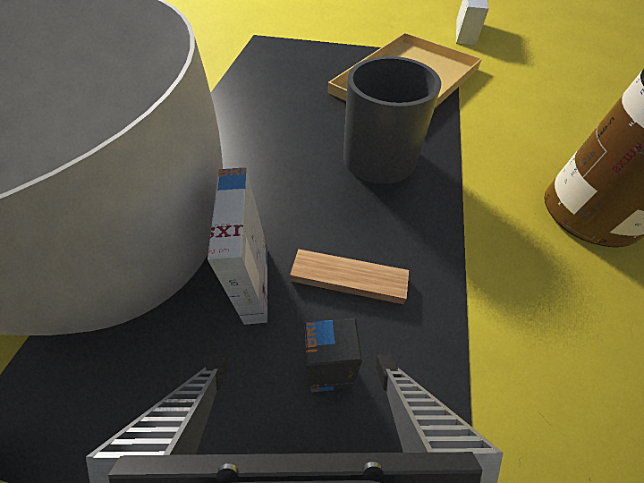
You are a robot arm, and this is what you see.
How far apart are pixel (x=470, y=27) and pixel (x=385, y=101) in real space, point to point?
approx. 30.2 centimeters
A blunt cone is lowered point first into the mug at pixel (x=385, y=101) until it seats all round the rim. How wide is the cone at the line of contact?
approx. 6.2 centimeters
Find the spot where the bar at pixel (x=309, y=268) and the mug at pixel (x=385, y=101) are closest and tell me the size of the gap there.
approx. 8.9 centimeters
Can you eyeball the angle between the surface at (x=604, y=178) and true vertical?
approx. 0°
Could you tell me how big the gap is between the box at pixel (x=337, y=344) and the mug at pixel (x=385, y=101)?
approx. 15.3 centimeters
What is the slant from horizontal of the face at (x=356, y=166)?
approx. 89°
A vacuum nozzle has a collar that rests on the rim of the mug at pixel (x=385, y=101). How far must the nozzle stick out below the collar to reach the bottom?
approx. 7.1 centimeters
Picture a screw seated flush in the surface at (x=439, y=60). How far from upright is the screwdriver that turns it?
approx. 1°
